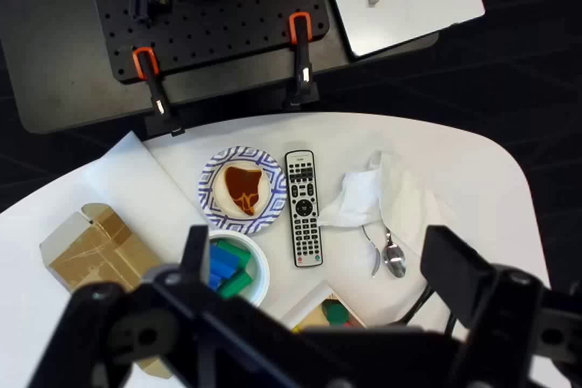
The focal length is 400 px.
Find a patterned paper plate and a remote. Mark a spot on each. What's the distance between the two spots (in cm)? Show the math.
Patterned paper plate: pixel (248, 225), depth ≈ 68.3 cm
Remote: pixel (303, 192), depth ≈ 69.2 cm
Gap in the image plane ≈ 11.2 cm
Depth gap = 69.2 - 68.3 = 0.9 cm
Total distance = √(gap in the image plane² + depth gap²) = √(11.2² + 0.9²) = 11.2 cm
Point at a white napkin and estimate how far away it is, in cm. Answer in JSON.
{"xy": [127, 177], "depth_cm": 69.4}
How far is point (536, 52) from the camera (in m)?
1.502
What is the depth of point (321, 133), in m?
0.710
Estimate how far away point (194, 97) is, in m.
0.556
